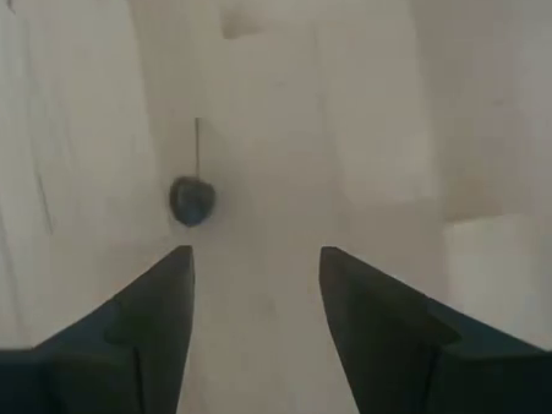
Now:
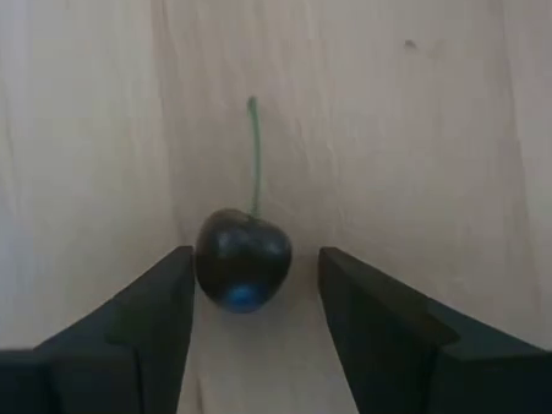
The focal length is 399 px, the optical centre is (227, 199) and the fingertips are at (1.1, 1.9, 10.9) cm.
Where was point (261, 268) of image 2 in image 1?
[202, 203]
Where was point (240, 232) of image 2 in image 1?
[190, 187]
